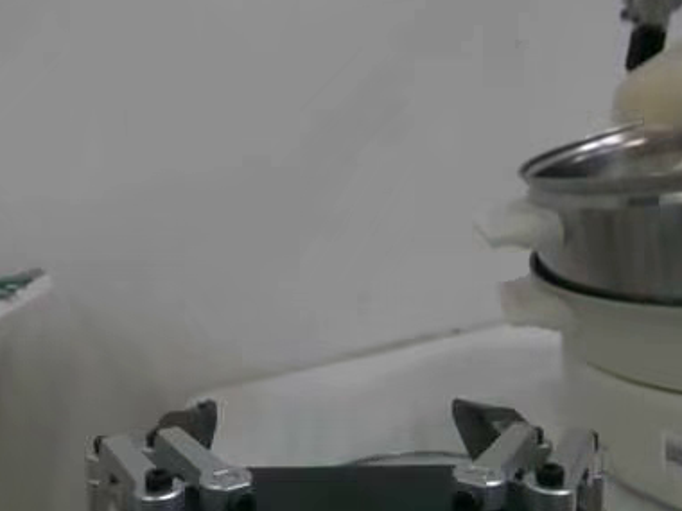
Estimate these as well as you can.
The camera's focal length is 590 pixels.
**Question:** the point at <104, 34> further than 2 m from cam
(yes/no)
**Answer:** No.

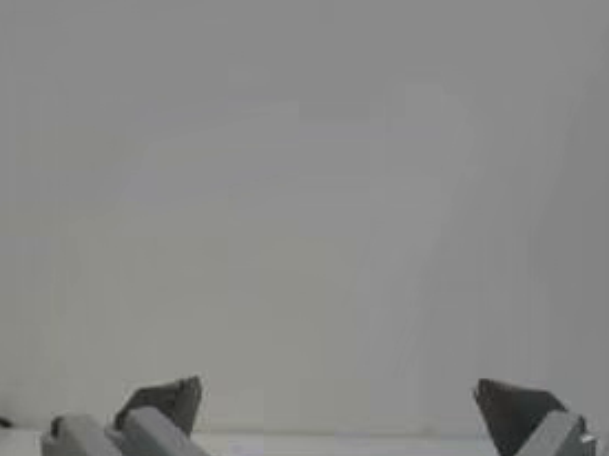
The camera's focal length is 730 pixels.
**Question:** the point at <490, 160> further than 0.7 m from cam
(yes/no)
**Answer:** No.

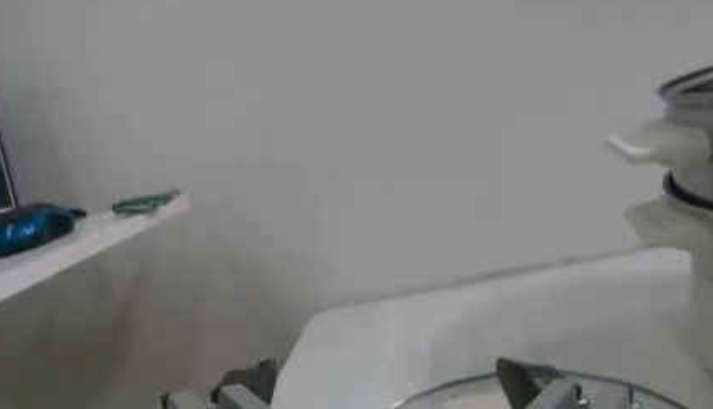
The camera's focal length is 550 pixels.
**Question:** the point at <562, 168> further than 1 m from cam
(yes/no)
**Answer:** No.

